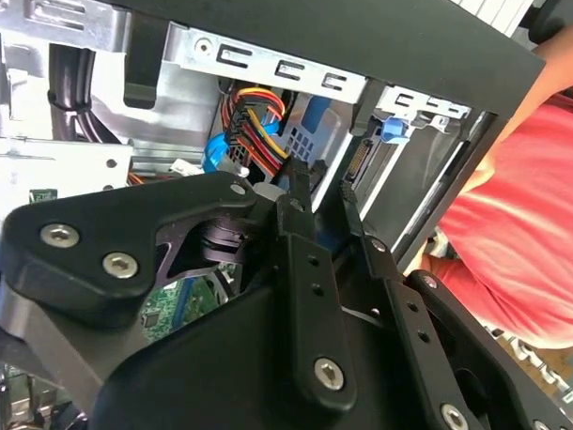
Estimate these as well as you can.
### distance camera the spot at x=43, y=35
87 mm, roughly.

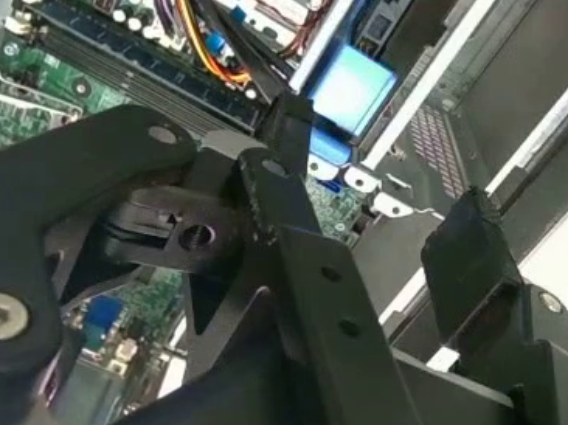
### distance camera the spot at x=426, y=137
300 mm, roughly.

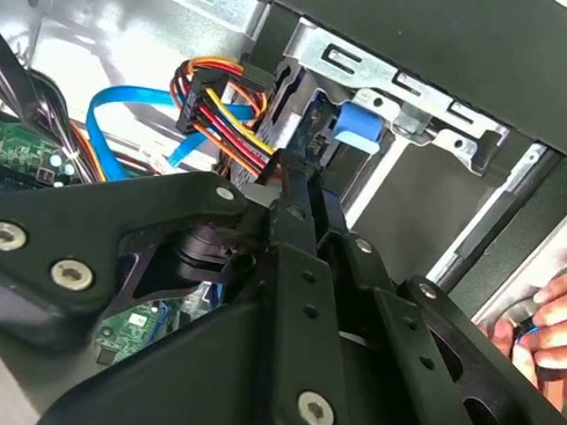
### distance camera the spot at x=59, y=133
237 mm, roughly.

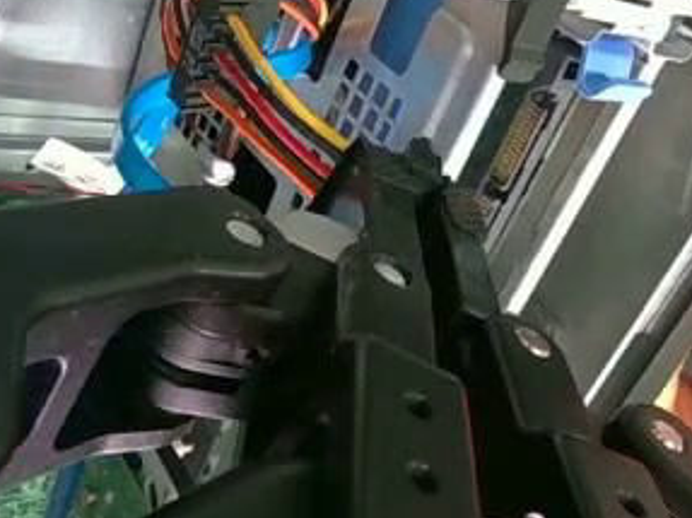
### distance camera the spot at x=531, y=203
225 mm, roughly.

